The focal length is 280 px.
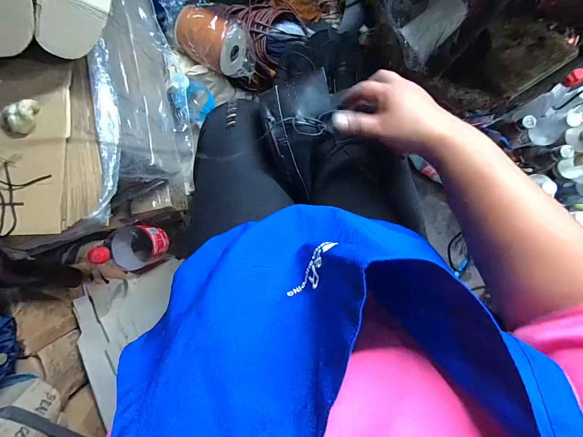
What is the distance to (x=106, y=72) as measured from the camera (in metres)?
0.382

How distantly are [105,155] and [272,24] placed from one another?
1.889 ft

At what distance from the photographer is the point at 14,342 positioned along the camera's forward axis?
0.402m

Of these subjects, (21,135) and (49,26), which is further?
(21,135)

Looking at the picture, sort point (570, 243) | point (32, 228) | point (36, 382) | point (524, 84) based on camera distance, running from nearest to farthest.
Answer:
1. point (570, 243)
2. point (32, 228)
3. point (36, 382)
4. point (524, 84)

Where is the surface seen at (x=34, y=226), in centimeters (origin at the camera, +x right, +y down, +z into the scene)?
(-31.0, 0.9, 33.4)

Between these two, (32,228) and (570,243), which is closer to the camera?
(570,243)

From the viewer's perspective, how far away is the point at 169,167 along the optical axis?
55.0 cm

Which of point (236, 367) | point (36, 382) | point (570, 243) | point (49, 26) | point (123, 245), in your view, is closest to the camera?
point (236, 367)

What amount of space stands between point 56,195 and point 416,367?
40.9cm

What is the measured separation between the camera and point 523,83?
474mm

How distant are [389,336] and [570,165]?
884mm

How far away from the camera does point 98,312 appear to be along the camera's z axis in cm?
53.1

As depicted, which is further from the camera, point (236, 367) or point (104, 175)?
point (104, 175)

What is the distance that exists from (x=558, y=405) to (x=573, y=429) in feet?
0.035

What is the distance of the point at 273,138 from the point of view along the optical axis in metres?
0.341

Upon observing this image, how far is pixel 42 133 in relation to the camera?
0.340 meters

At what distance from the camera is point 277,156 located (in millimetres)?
358

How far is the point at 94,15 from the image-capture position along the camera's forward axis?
0.313m

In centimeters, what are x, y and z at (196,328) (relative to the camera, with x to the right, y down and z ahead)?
(-6.8, 7.8, 20.0)

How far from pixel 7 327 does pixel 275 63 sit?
76.1 cm

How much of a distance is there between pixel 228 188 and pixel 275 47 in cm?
55.4

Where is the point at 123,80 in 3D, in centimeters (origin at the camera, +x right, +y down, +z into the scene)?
(-25.6, -20.9, 41.6)
